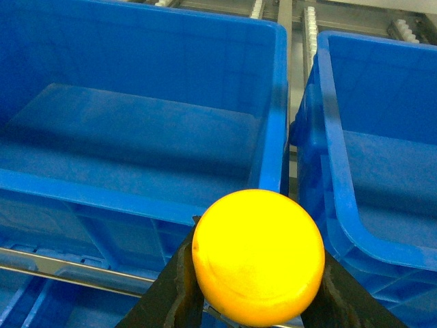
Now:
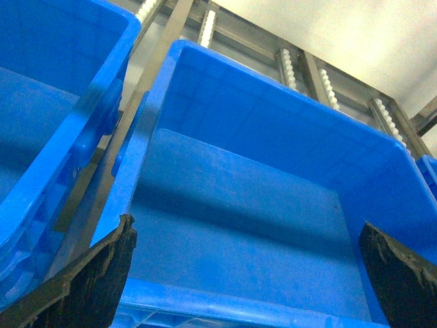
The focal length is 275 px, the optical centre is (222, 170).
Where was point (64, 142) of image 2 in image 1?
[277, 134]
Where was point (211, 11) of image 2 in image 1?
[309, 7]
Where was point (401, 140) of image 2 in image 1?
out of view
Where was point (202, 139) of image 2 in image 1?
[345, 128]
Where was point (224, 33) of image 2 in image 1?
[328, 25]
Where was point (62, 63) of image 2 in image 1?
[215, 84]
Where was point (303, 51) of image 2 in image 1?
[424, 14]
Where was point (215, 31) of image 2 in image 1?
[318, 25]
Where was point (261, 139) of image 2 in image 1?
[415, 114]
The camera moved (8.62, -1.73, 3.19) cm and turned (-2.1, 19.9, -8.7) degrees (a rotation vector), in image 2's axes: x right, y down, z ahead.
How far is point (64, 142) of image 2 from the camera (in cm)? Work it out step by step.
In image 1: (277, 134)
Lens distortion: small
Corrected for the turn = (277, 134) rotated by (2.1, -19.9, 8.7) degrees = (186, 126)
Parallax in x = 186 - 64 = 122 px
Pixels from centre = 186 - 222 = -36 px
Depth = (focal length * move right - pixels from centre * move ahead) / parallax = (275 * 8.62 - (-36) * 3.19) / 122 = (2370.5 - (-114.84)) / 122 = 2485.34 / 122 = 20.4 cm
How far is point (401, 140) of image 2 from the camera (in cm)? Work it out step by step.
In image 1: out of view, so can't triangulate
Depth: about 90.0 cm
